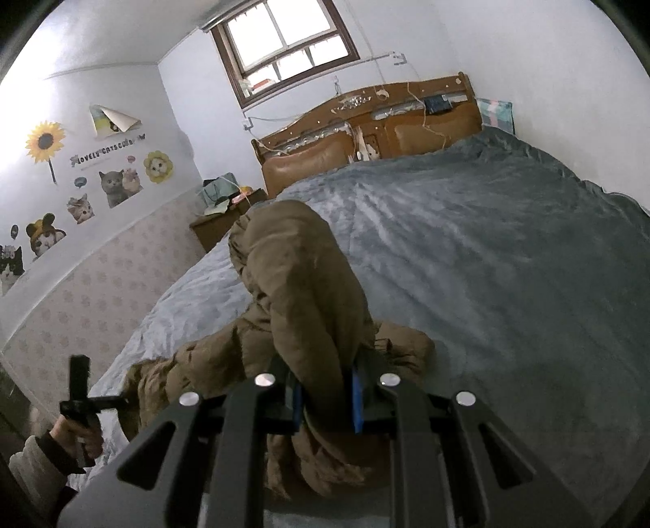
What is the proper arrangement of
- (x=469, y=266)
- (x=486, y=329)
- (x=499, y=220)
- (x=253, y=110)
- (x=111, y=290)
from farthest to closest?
(x=253, y=110) → (x=111, y=290) → (x=499, y=220) → (x=469, y=266) → (x=486, y=329)

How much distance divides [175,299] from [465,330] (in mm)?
987

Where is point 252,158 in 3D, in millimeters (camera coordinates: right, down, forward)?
(-648, -980, 2015)

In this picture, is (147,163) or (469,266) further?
(147,163)

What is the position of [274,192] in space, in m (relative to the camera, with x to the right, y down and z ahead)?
(-0.409, -0.618, 1.957)

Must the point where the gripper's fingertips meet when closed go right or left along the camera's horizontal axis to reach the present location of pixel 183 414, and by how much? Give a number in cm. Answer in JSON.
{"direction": "left", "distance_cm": 4.3}

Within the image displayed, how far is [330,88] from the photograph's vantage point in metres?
1.58

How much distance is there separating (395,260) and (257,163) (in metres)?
1.85

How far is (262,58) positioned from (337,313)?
95.63 inches

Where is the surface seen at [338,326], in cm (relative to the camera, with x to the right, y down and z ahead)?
(0.5, 2.2, 9.3)

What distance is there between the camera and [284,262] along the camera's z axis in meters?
0.09

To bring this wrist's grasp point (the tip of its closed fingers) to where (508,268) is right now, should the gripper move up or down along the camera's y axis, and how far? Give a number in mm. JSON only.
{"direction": "up", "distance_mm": 38}

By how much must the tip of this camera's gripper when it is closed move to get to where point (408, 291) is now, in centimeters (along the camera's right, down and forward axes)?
(17.1, 0.9, 37.2)

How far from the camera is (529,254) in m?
0.41

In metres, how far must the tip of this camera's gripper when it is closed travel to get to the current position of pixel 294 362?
0.05

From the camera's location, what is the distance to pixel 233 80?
1.64 m

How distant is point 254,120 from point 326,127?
2.117ft

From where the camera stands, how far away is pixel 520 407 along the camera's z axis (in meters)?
0.20

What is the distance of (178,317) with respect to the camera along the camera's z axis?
29.40 inches

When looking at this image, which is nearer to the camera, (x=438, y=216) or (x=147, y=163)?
(x=438, y=216)

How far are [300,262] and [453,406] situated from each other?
0.235ft

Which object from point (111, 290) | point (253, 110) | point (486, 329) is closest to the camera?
point (486, 329)

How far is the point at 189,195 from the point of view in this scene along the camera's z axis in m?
2.06

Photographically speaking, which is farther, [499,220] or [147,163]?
[147,163]

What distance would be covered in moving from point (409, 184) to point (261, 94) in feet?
5.05

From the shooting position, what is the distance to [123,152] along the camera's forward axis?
1369mm

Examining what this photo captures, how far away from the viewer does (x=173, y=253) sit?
1.83 meters
